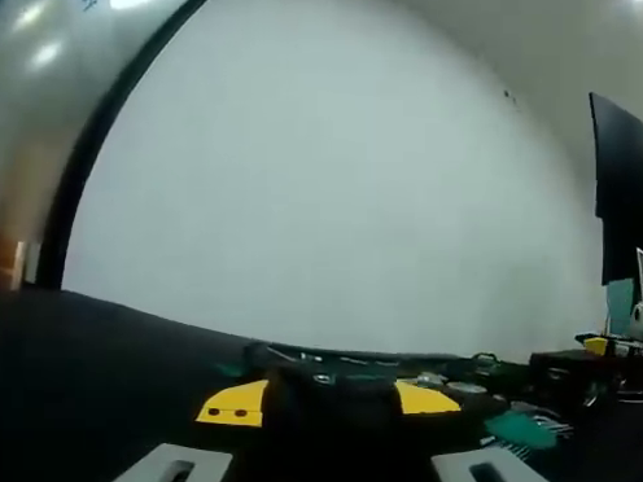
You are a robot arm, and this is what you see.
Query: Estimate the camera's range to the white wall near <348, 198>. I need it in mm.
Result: about 755 mm
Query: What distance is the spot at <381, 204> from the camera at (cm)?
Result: about 79.4 cm
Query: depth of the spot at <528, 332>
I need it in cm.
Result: about 103.3 cm
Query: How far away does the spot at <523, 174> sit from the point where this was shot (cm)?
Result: about 116.6 cm
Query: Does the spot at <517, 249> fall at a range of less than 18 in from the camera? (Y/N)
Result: N
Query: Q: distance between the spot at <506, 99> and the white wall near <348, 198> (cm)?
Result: about 143.2 cm
